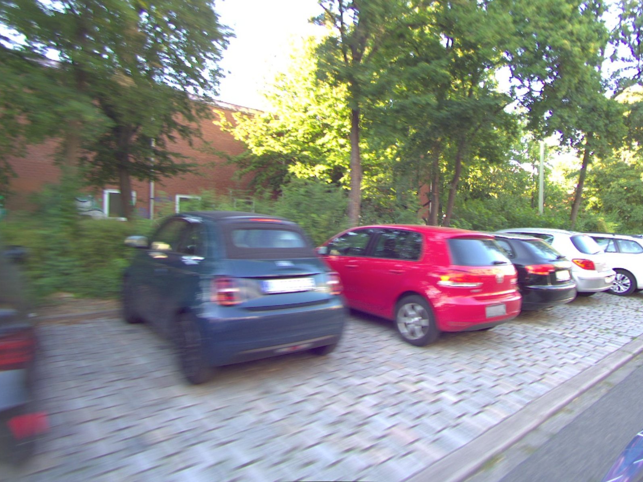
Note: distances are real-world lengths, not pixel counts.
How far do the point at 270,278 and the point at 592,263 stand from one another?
750 cm

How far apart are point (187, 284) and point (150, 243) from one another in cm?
165

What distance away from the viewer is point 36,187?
19478mm

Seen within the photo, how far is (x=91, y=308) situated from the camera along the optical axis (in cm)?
578

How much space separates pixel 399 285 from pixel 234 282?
8.20ft

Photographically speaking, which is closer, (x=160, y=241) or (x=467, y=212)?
(x=160, y=241)

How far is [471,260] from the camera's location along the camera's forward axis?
472 centimetres

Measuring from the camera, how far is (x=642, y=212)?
24476 mm

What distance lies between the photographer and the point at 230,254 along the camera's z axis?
365 centimetres

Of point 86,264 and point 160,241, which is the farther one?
point 86,264

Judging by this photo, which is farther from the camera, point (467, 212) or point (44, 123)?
point (467, 212)

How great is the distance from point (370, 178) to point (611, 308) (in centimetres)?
1525

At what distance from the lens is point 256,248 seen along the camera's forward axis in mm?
3810

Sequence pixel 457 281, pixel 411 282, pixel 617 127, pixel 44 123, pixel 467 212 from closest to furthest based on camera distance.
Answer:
pixel 457 281 < pixel 411 282 < pixel 44 123 < pixel 617 127 < pixel 467 212

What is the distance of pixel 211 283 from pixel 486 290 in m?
3.27

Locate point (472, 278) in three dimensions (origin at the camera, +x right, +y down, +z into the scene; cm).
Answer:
(183, 44, 478)

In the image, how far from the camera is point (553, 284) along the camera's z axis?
6274mm

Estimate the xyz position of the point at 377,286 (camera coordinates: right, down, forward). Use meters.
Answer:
(0.79, 0.60, 5.54)

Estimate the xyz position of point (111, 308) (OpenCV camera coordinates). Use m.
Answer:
(-3.03, 0.93, 5.84)

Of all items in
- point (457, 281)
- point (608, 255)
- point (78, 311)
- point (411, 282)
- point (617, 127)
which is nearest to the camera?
point (457, 281)

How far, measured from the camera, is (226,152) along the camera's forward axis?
25590 mm

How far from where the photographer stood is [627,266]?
9.80m

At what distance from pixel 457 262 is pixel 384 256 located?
42.4 inches
